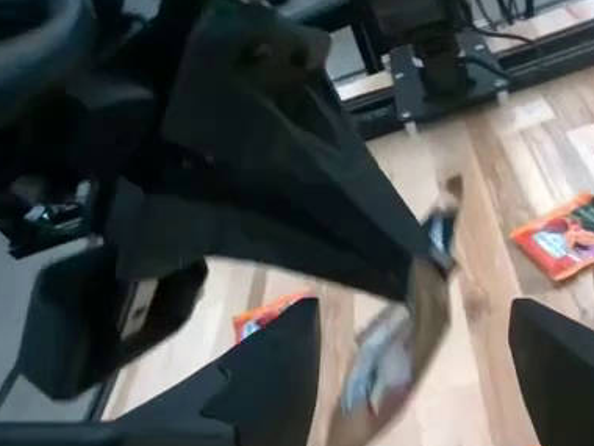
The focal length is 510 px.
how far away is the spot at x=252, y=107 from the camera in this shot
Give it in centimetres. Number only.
11.7
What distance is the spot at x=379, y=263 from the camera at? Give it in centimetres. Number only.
12.4
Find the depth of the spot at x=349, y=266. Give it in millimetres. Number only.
127
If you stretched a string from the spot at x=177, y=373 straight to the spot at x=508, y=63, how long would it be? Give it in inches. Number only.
19.0
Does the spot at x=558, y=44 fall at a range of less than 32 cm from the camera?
No.
